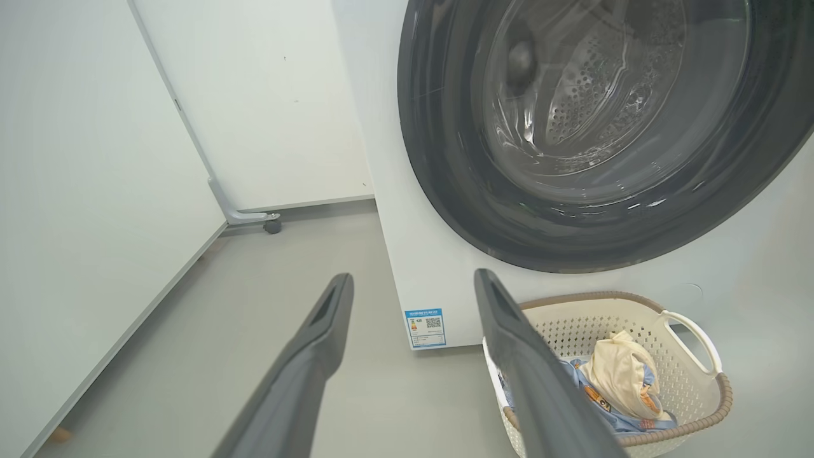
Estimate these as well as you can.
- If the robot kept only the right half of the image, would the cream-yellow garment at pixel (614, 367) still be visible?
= yes
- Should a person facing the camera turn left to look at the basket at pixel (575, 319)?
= yes
